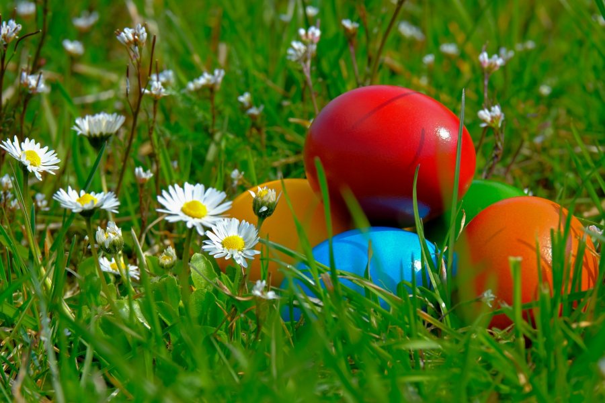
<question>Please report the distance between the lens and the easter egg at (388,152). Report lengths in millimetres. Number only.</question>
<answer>330</answer>
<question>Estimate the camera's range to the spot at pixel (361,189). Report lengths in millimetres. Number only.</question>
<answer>336</answer>
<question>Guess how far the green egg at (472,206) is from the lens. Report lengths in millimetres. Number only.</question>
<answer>354</answer>
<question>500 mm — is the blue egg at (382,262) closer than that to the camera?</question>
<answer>yep</answer>
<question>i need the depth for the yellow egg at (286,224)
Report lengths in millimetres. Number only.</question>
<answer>346</answer>
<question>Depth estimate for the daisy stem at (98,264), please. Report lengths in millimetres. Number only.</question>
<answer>306</answer>
